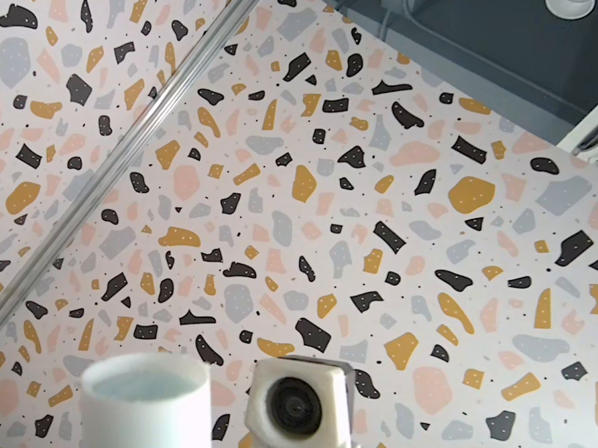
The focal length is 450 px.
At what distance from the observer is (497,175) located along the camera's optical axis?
0.837 metres

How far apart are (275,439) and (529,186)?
750mm

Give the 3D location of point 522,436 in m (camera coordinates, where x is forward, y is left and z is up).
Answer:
(0.716, -0.287, -0.275)

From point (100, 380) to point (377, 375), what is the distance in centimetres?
71.0

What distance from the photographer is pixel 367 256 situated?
0.791 metres

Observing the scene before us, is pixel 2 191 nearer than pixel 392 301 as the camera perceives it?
Yes

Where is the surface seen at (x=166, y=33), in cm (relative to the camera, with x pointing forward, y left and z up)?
(75.5, 22.4, 30.2)

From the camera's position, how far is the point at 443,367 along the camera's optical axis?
0.744 meters

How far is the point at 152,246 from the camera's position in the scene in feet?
2.551

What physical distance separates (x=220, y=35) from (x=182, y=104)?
0.135 meters

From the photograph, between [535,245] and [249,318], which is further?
[535,245]

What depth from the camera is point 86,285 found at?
0.754 metres

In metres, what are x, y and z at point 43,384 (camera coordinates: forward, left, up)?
(0.701, 0.450, -0.270)

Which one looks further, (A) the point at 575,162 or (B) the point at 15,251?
(A) the point at 575,162

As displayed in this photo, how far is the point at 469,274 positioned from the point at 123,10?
2.093ft

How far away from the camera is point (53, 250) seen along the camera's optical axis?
748 millimetres

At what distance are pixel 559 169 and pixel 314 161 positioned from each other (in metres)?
0.350

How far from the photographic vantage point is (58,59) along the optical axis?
0.581 metres

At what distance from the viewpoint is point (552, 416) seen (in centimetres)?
72.6

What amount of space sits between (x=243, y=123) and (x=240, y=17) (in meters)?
0.194

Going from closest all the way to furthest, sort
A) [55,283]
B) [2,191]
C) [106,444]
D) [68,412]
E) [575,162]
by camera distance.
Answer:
[106,444], [2,191], [68,412], [55,283], [575,162]

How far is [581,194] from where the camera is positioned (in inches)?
32.63

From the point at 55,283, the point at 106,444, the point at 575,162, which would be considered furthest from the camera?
the point at 575,162
